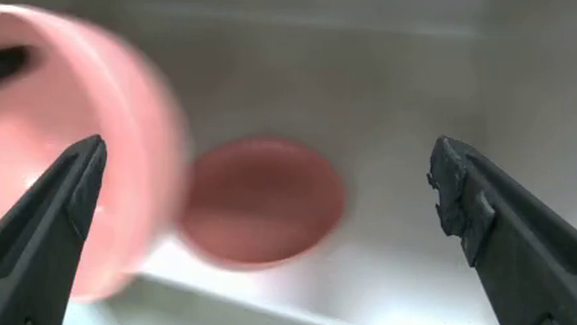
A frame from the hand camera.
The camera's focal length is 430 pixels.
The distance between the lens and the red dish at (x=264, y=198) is 0.393 meters.
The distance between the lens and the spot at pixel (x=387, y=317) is 0.339 meters.
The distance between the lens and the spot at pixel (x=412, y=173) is 0.442 meters.
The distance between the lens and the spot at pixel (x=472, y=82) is 0.537 meters.
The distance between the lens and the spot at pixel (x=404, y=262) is 0.373 meters.
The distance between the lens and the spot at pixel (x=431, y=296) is 0.352 meters.
